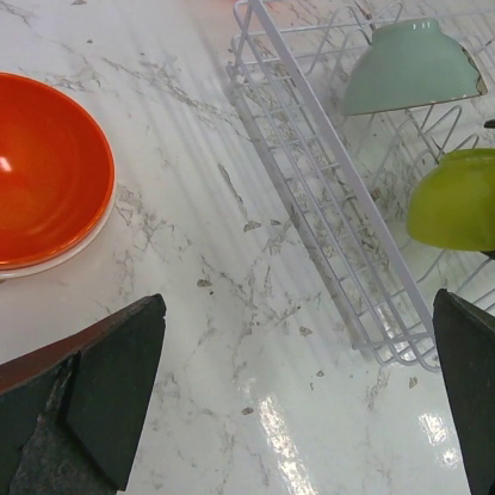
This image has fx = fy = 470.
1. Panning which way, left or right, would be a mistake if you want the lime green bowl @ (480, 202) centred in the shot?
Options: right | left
left
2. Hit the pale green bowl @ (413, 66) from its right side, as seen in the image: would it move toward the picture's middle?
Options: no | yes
yes
